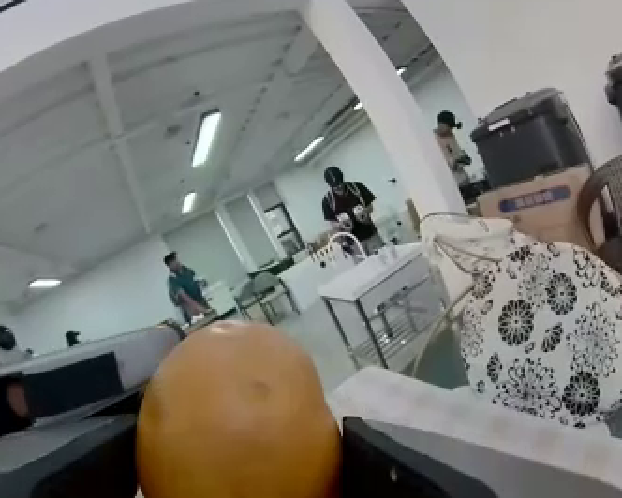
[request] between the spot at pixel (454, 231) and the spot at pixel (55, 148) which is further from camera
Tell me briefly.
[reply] The spot at pixel (55, 148), I'd say.
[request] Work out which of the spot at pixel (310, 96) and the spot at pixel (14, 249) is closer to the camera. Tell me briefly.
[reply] the spot at pixel (14, 249)
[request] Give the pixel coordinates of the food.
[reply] (236, 452)
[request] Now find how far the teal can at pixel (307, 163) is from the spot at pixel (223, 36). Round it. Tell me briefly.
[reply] This image doesn't seem to have a teal can in it.
